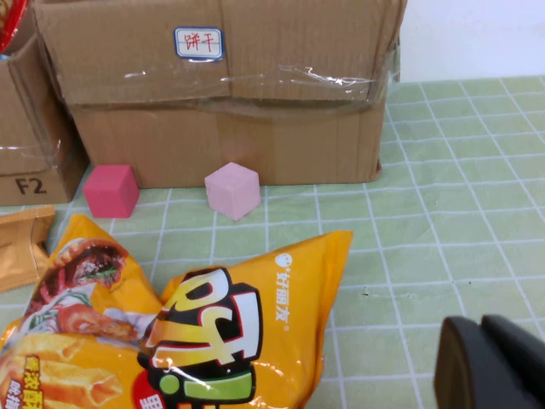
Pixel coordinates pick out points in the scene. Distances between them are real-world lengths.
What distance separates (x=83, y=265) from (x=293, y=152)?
234 mm

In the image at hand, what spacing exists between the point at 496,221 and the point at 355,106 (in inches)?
6.68

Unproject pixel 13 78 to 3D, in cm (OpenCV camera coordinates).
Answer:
(-21.1, -11.2, 42.7)

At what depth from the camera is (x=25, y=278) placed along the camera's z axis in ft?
1.45

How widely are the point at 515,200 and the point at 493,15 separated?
28.0 centimetres

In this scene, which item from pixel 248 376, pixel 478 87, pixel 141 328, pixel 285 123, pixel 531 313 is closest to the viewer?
pixel 248 376

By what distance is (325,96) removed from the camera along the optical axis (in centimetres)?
45.7

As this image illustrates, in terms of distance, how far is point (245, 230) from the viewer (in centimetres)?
48.7

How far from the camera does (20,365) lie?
29.4 centimetres

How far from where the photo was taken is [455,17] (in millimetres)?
652

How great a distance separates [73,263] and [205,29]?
20.7 cm

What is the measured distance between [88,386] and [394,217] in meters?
0.32

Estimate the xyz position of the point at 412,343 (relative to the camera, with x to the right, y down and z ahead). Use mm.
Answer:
(106, 95, 387)

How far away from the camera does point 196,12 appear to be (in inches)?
15.92

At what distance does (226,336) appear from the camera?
0.937ft

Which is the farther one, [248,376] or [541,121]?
[541,121]

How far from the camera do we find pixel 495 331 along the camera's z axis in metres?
0.11

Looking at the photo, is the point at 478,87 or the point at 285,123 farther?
the point at 478,87

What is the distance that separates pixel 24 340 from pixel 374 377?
230mm

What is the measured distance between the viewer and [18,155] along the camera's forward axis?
47.7cm

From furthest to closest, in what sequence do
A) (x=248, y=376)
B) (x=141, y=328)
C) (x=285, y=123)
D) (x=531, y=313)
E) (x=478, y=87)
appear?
(x=478, y=87) → (x=285, y=123) → (x=531, y=313) → (x=141, y=328) → (x=248, y=376)

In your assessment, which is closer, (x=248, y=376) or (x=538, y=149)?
(x=248, y=376)

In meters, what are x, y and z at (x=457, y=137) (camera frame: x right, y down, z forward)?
(0.214, -0.090, 0.594)
